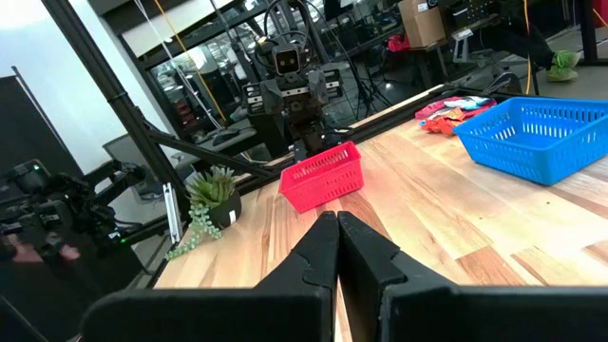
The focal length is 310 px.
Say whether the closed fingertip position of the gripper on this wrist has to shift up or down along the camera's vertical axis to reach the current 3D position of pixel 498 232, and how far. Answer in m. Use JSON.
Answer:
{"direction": "down", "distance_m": 0.046}

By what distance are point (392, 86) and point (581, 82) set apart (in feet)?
5.726

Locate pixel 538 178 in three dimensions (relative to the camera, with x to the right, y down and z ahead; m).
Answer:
(0.262, 0.008, 0.353)

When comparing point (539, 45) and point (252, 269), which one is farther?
point (539, 45)

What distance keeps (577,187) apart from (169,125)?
12.565ft

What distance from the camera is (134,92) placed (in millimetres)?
3382

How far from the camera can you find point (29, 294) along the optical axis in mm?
1886

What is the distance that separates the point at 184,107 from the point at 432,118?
340.2cm

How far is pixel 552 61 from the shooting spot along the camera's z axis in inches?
102.85

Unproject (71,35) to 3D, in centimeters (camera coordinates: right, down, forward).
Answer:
(-47.3, -26.8, 60.5)

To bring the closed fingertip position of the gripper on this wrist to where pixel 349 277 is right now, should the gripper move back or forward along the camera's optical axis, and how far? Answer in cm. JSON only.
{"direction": "back", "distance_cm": 2.4}

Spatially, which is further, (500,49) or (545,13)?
(545,13)

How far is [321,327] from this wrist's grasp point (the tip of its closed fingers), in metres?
0.073

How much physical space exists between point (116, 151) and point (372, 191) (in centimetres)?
330.3

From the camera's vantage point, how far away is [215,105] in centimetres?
342.4

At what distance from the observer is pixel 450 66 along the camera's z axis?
2.538m

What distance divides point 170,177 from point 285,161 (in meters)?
0.285

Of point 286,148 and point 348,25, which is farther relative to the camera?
point 348,25

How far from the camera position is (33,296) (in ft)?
6.234

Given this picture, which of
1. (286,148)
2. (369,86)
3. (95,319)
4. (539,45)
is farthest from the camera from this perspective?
(369,86)

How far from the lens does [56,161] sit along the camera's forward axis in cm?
225.7

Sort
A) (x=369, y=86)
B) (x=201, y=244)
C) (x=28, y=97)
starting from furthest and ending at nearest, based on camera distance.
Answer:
(x=369, y=86)
(x=28, y=97)
(x=201, y=244)

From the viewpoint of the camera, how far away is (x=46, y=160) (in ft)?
7.166

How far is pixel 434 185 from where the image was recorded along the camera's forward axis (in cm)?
45.1

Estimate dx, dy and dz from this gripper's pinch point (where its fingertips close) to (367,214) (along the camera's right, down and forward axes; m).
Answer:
(0.073, 0.045, 0.350)

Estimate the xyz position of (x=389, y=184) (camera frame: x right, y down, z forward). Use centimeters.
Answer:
(12.9, 2.2, 51.0)

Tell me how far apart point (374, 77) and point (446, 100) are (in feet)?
10.295
